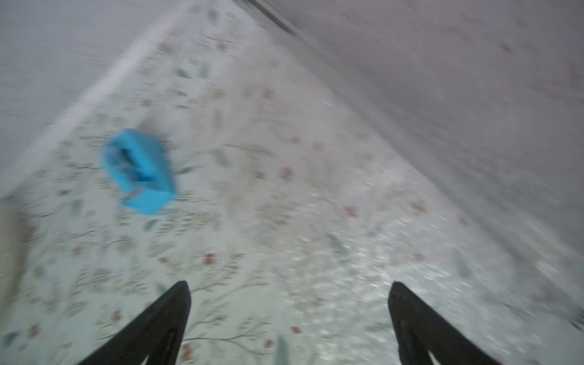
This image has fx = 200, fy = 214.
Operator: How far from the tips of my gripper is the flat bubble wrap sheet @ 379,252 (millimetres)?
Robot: 132
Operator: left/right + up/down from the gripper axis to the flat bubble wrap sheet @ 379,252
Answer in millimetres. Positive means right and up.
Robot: 84, -58
